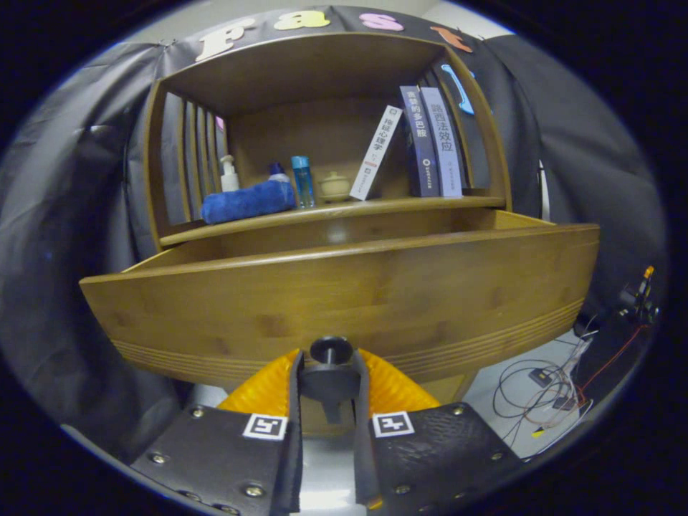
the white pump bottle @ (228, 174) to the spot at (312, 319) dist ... 497 millimetres.
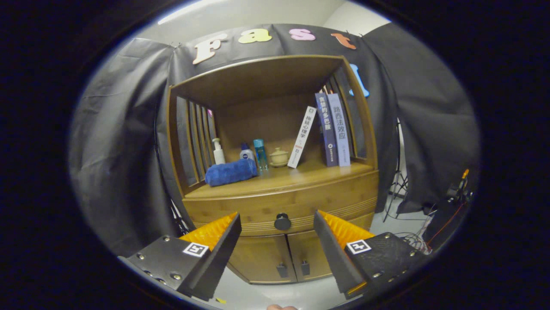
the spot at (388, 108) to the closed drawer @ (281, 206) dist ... 1202 millimetres.
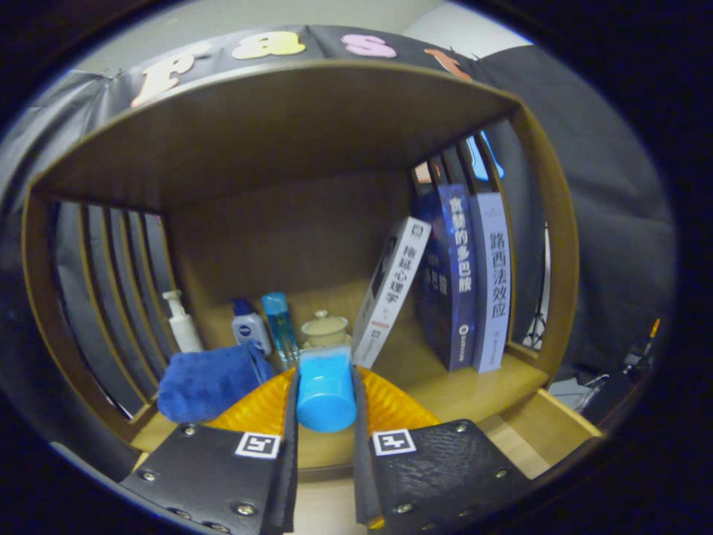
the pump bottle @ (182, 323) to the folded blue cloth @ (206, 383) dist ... 170 millimetres.
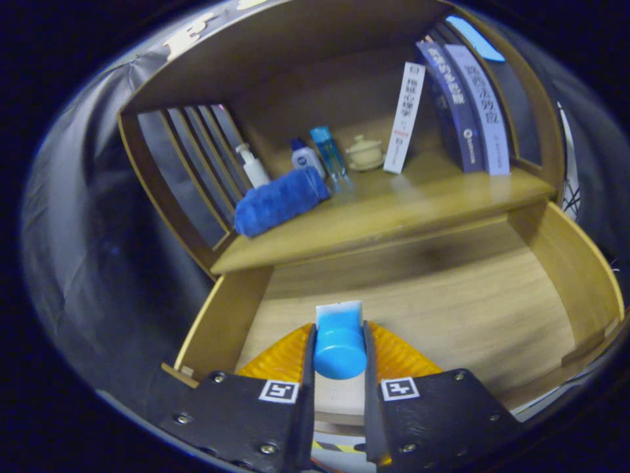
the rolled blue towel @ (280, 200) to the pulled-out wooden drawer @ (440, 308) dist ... 293 millimetres.
